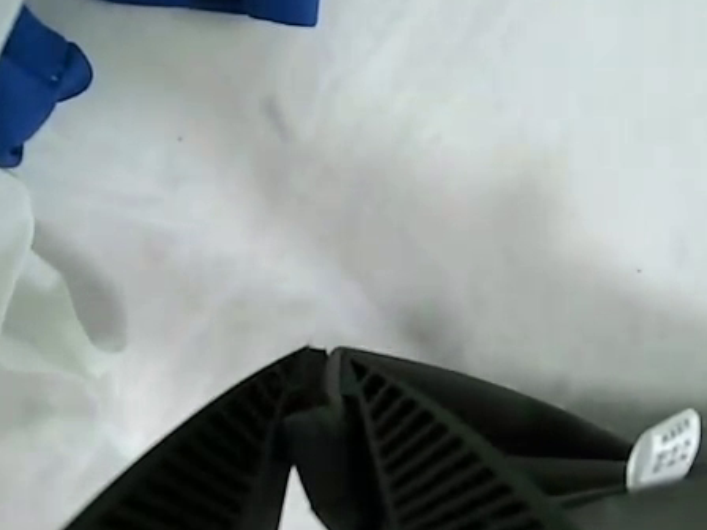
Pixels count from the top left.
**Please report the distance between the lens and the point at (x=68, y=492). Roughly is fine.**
19 cm

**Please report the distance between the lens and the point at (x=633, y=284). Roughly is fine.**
17 cm

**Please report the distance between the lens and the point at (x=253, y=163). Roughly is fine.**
16 cm

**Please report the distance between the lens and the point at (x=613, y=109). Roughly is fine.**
16 cm

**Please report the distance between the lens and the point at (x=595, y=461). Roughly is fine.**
16 cm

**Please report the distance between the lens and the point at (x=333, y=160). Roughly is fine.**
16 cm

